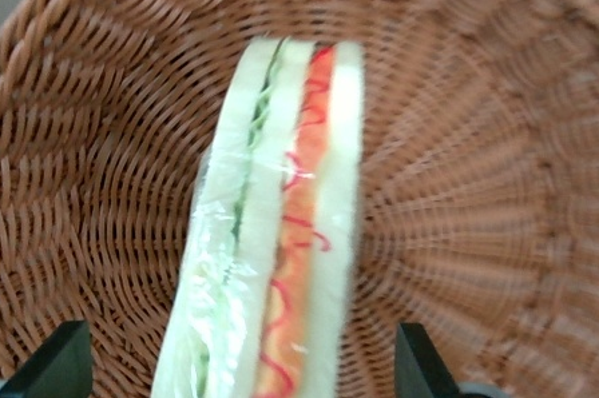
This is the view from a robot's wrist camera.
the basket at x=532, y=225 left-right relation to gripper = right
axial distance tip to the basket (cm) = 7.9
